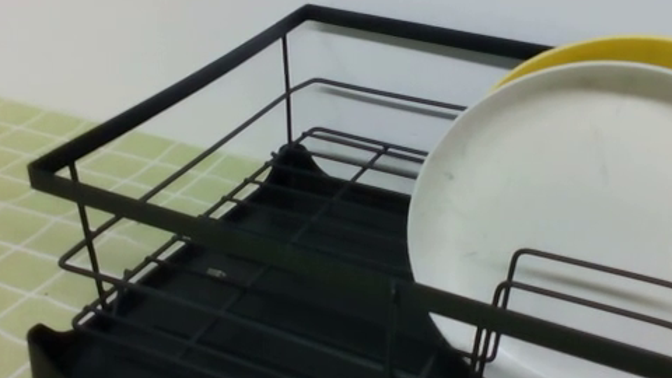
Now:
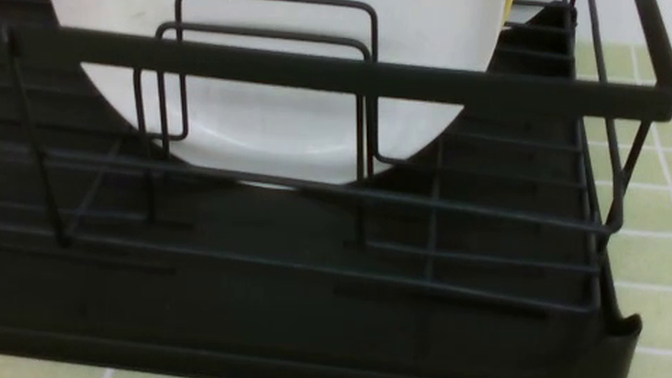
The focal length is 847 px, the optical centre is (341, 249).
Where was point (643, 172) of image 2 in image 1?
out of view
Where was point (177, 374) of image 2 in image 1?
out of view
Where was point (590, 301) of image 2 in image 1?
out of view
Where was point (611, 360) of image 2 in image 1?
out of view
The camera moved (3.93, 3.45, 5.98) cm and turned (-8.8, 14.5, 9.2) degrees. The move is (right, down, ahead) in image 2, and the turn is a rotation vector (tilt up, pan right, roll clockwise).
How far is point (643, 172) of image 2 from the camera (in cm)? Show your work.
In image 1: out of view, so can't triangulate
Depth ≈ 46.3 cm
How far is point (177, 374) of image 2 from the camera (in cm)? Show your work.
In image 1: out of view, so can't triangulate
Depth ≈ 33.4 cm
